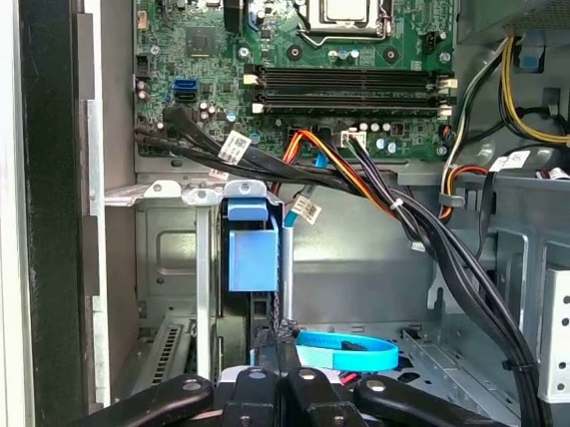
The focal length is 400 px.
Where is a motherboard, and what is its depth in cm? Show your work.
Pixel: (274, 42)
Edge pixels: (136, 54), (451, 54)
Size in the image = 451 - 136 = 315 px
Physical size ~ 24.1 cm
Depth = focal length * physical size / size in the image = 400 * 24.1 / 315 = 30.6 cm
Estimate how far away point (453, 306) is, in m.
0.28
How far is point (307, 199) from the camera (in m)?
0.27
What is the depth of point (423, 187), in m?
0.32
